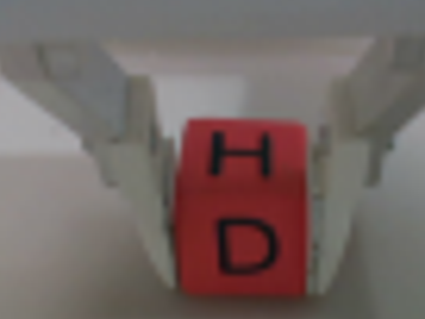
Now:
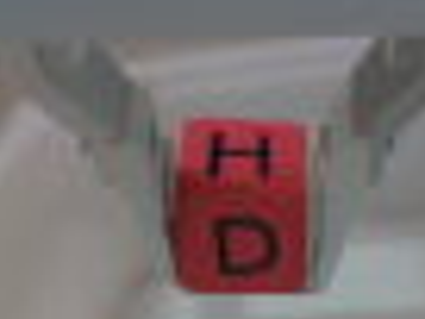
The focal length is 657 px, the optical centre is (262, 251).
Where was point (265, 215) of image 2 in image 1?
moved
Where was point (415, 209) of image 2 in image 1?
[231, 40]
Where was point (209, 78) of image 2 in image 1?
out of view
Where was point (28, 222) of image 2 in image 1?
out of view
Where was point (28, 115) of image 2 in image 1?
out of view
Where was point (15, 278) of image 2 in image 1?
out of view
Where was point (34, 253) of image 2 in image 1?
out of view
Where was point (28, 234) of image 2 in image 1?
out of view
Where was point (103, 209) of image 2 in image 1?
out of view
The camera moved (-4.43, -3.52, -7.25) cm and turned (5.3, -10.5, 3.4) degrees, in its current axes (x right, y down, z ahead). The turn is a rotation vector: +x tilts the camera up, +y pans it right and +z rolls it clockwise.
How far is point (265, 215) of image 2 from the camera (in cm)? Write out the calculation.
In image 1: it moved, so can't triangulate
Depth by eye: about 16.5 cm
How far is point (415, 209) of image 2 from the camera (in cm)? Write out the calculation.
In image 1: (231, 40)
Lens distortion: small
Without the rotation = (231, 40) rotated by (-5.3, 10.5, -3.4) degrees = (341, 103)
Disparity in y = 103 - 209 = -106 px
Pixels from centre = 103 - 251 = -148 px
Depth = (focal length * move down - pixels from centre * move ahead) / disparity = (657 * (-3.52) - (-148) * (-7.25)) / (-106) = (-2312.64 - 1073) / (-106) = -3385.64 / (-106) = 31.9 cm
